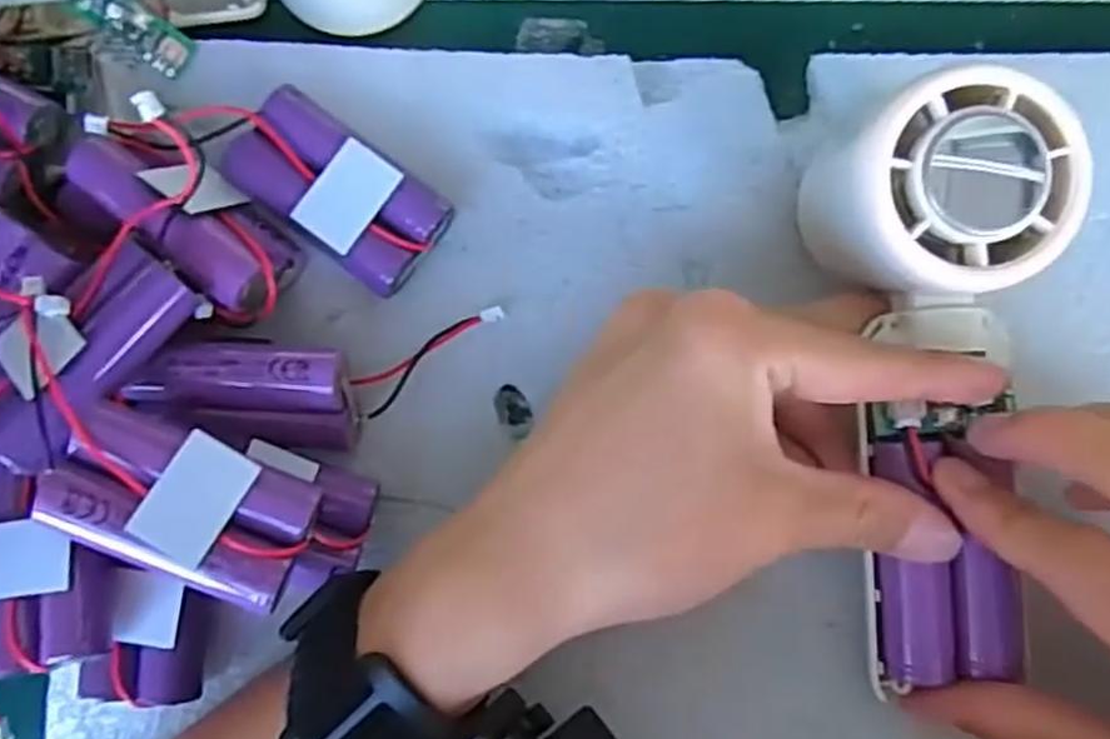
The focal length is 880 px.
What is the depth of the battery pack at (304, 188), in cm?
27.6
